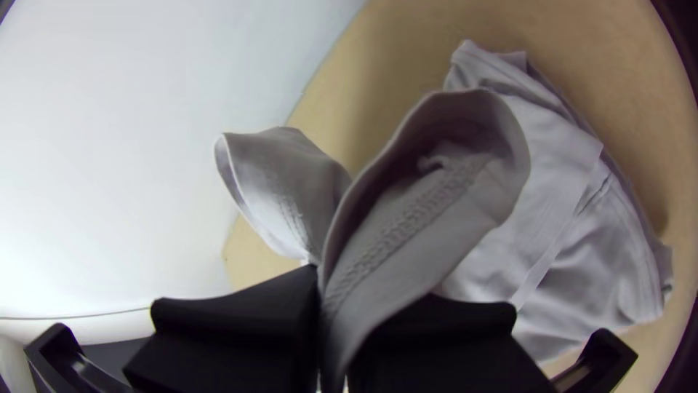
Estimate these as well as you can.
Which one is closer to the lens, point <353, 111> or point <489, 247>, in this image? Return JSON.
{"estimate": "point <489, 247>"}
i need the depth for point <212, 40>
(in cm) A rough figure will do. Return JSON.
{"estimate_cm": 20}
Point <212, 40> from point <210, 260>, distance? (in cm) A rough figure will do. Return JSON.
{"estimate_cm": 52}
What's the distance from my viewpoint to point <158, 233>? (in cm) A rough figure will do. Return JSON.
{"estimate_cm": 39}
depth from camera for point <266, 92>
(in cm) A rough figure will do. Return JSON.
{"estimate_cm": 30}
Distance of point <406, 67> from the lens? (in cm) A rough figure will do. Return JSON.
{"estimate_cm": 19}
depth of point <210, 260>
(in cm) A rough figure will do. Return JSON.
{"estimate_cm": 57}
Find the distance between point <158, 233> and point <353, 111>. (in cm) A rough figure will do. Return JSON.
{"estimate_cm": 41}
